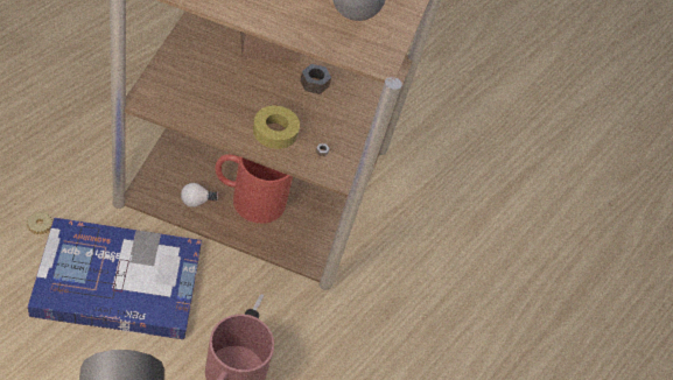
Between the bulb seen at (196,195) and the nut seen at (313,83), the distance is 0.27 m.
The photo places the bulb seen at (196,195) at a depth of 1.43 m.
The estimated depth of the nut seen at (313,83) from the camera is 1.34 m.
The scene depth at point (152,164) is 1.49 m.
